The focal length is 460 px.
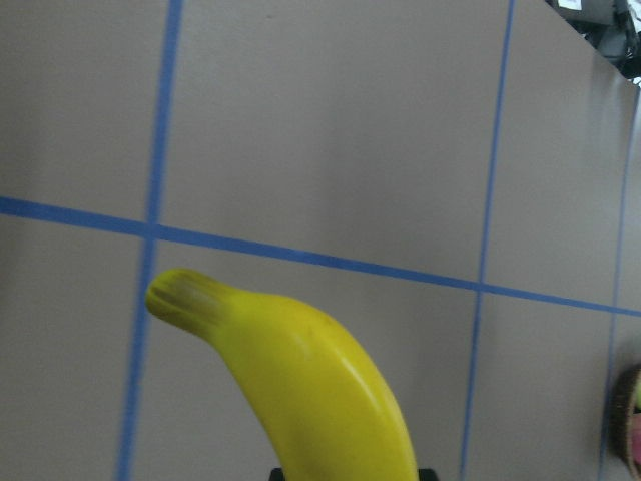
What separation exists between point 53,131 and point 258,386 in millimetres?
241

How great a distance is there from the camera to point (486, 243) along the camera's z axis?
1.843ft

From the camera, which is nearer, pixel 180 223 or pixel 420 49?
pixel 180 223

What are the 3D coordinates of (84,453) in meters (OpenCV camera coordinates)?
(-0.155, 0.139, 0.305)

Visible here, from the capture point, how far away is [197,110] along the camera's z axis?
0.341 metres

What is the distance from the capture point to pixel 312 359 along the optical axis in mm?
128

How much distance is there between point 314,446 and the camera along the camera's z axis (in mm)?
123

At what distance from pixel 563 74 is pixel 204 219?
57.3 cm

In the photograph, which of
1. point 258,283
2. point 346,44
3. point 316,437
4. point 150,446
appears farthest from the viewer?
point 346,44

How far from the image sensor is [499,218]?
0.575 metres

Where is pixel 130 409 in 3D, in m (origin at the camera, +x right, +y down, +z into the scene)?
(-0.131, 0.116, 0.321)

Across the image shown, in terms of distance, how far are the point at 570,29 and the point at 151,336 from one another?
0.690m

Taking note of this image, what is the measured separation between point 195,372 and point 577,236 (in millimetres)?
604

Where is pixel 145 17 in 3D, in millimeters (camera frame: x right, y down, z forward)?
(-119, -153, 317)

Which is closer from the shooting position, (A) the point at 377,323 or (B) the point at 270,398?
(B) the point at 270,398

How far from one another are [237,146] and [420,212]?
0.709 ft

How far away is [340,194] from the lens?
424 mm

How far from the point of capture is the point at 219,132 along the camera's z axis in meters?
0.352

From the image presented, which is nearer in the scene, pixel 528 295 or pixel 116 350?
pixel 116 350

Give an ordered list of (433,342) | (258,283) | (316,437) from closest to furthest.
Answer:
(316,437) < (258,283) < (433,342)

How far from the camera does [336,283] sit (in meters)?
0.426

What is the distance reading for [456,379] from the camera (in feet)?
1.763

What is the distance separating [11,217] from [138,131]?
0.311 ft
